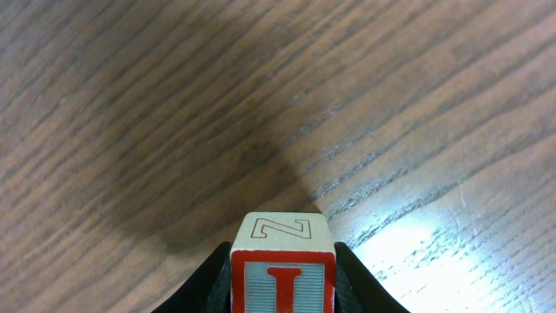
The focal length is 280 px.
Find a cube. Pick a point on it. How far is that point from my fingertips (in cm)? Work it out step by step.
Where the fingertips would meet: at (277, 256), depth ≈ 9.5 cm
Cube: at (282, 255), depth ≈ 7.7 cm
Ahead = object depth − fingertip depth = 7.7 − 9.5 = -1.8 cm
Right of the fingertips ≈ 0.2 cm
Down from the fingertips ≈ -0.7 cm
Straight-line distance = √(ahead² + right² + down²) = √((-1.8)² + 0.2² + (-0.7)²) = 1.9 cm
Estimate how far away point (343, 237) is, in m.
0.109
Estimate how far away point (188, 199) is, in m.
0.109
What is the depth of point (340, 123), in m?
0.103
